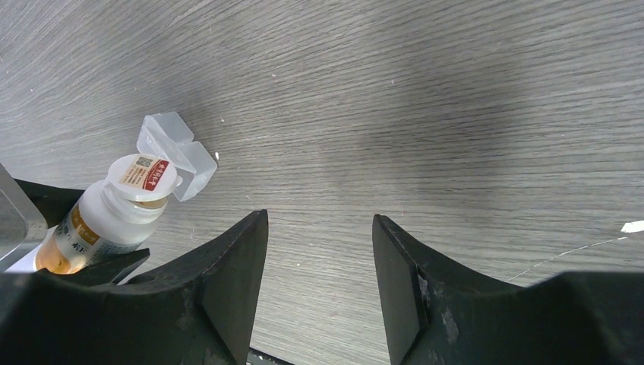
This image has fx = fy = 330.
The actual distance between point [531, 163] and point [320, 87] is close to 0.103 meters.
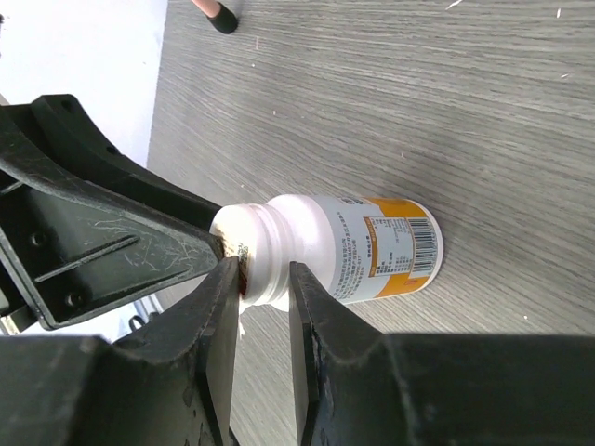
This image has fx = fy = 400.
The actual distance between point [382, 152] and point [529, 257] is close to 0.093 meters.
